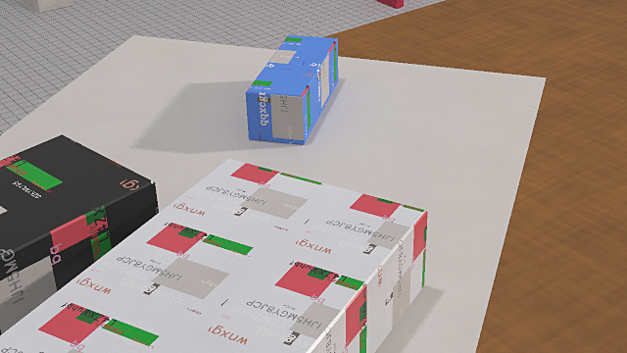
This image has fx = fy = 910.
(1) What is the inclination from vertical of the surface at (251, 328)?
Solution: approximately 90 deg
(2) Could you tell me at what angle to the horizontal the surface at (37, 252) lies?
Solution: approximately 90 deg
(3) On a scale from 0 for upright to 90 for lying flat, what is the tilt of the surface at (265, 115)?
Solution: approximately 0 deg
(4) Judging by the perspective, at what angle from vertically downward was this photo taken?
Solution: approximately 60 deg
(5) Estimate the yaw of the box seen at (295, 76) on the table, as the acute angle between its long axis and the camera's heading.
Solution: approximately 15 deg
